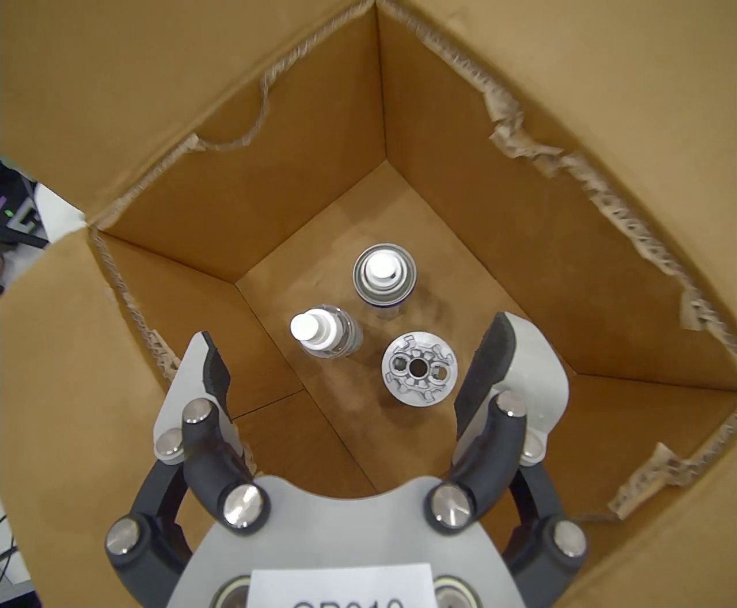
Q: Does this frame include the box? (Y/N)
A: Y
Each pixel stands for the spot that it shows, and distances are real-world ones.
Q: Determine the distance from pixel [337, 250] to pixel [146, 513]. Tell me briefly.
A: 0.253 metres or so.
Q: Which is nearest the camera out of pixel [487, 421] and pixel [398, 163]? Answer in a sentence.
A: Pixel [487, 421] is closer.
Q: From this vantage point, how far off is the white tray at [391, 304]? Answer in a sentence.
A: I can't answer that: there isn't a white tray in the photo.
